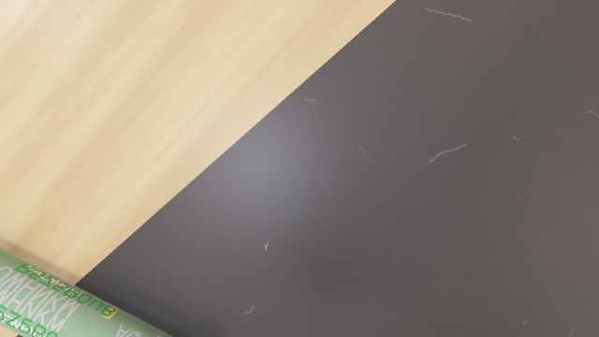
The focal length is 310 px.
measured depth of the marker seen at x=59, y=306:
87 millimeters
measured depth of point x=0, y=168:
96 millimeters
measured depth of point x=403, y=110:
96 millimeters
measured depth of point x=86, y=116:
95 millimeters
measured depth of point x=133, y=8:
92 millimeters
